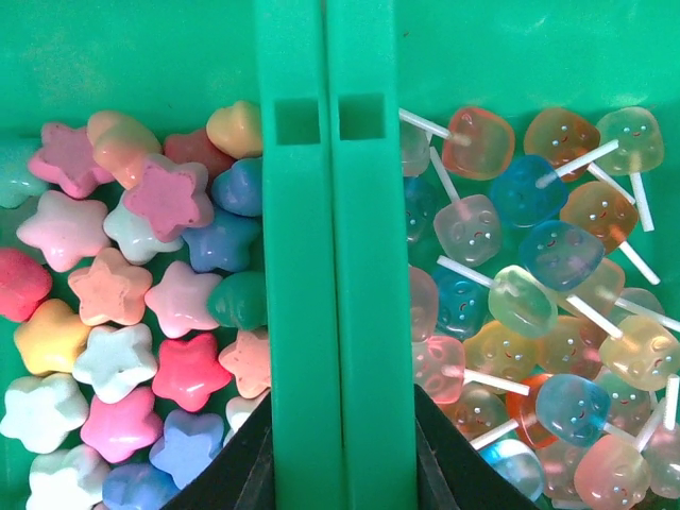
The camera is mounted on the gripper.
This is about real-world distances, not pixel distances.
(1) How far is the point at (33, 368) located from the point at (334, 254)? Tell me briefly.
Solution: 12.0 cm or so.
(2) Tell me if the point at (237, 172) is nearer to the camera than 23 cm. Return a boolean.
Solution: True
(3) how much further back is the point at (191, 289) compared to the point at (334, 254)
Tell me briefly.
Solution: Something like 6.0 cm.
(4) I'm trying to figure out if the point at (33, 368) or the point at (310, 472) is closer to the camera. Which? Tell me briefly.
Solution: The point at (310, 472) is nearer.
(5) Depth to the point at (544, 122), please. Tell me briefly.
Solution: The camera is 13.7 cm from the point at (544, 122).
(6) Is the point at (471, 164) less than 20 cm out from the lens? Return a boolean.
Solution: True
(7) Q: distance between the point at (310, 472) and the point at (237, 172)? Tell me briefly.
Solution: Somewhere around 8.9 cm.
